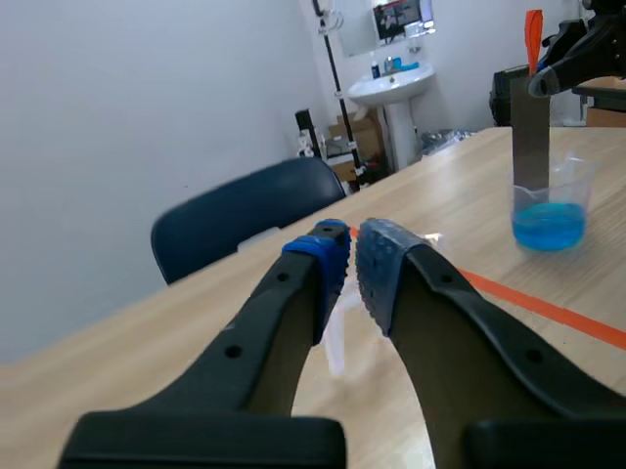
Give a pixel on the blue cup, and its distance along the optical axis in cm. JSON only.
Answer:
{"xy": [550, 220], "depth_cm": 42.4}

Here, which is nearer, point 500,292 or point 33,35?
point 500,292

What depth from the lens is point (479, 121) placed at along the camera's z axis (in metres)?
2.46

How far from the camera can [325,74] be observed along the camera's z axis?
2.47m

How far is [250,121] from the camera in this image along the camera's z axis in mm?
2164

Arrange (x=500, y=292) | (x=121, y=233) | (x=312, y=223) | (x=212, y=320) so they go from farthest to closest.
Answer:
(x=121, y=233) → (x=312, y=223) → (x=212, y=320) → (x=500, y=292)

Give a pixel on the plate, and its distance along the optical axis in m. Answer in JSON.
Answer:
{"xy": [530, 136], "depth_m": 0.408}

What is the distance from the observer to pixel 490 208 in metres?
0.58

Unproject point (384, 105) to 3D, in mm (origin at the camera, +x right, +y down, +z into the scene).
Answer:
(438, -875, 2457)

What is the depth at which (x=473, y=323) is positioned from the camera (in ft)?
0.30

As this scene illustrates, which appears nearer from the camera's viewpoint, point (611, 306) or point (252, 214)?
point (611, 306)

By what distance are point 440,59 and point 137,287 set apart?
7.342 feet

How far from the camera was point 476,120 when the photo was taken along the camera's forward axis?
8.097ft

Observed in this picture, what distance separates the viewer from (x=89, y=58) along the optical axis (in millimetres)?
1603

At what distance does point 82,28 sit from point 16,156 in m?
0.59

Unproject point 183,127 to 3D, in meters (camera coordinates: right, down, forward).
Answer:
(-0.665, -0.571, 1.917)

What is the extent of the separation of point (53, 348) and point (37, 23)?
5.009 feet

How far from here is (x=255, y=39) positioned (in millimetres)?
2093

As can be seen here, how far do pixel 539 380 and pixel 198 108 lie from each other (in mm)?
2102
